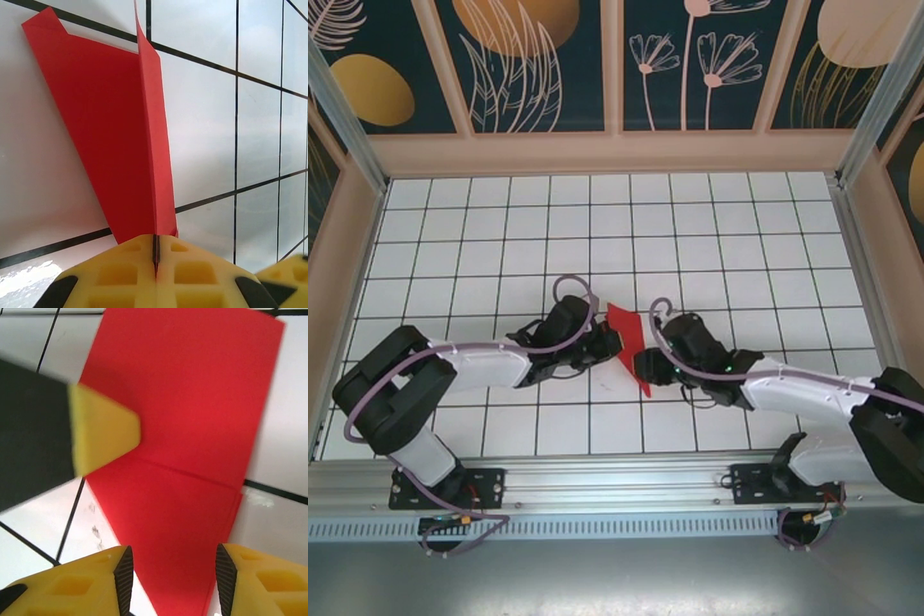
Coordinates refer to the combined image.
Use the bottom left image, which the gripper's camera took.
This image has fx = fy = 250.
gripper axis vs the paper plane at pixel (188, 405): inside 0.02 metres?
No.
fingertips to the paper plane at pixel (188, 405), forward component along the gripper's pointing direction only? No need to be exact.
About 9 centimetres, forward only.
